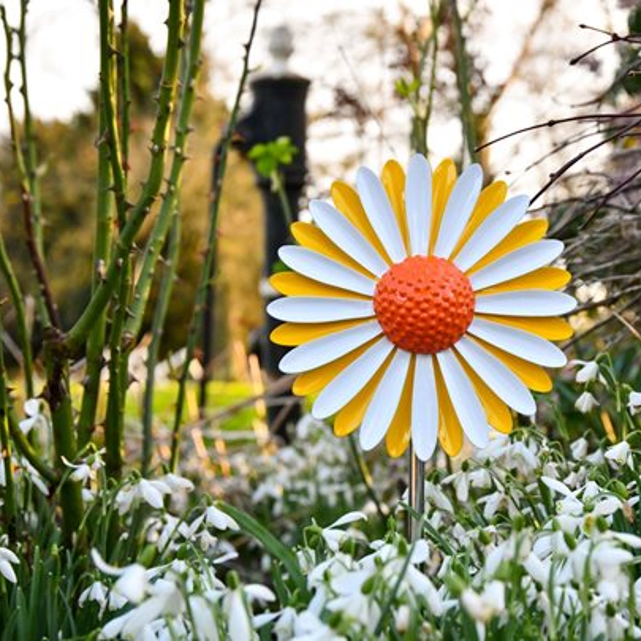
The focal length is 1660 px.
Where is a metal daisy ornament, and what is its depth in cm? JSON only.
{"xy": [420, 311], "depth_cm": 97.8}
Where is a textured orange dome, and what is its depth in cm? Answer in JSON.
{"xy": [424, 304], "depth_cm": 97.8}
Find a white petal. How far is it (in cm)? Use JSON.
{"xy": [526, 303], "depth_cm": 99.9}
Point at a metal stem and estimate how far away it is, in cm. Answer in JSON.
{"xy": [415, 496], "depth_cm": 99.5}
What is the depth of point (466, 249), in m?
1.007
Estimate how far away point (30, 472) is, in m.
1.177
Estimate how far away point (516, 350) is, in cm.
99.5
